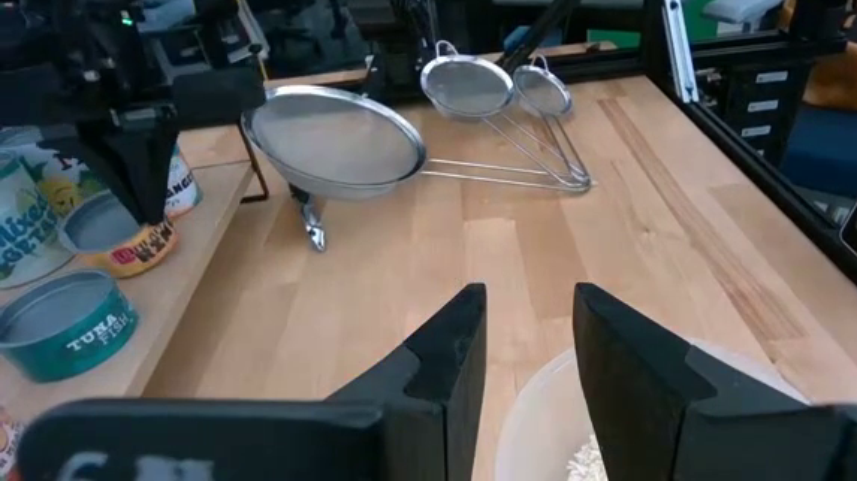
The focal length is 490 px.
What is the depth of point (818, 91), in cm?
117.0
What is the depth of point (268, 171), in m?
0.570
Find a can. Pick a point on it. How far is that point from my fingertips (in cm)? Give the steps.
Where the fingertips would meet: at (527, 301), depth ≈ 11.0 cm
Can: at (121, 247), depth ≈ 34.5 cm
Forward = object depth - fingertip depth = 34.5 - 11.0 = 23.5 cm
Right of the fingertips ≈ -27.0 cm
Down from the fingertips ≈ 0.3 cm
Distance = √(forward² + right² + down²) = √(23.5² + (-27.0)² + 0.3²) = 35.8 cm
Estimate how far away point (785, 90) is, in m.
0.725
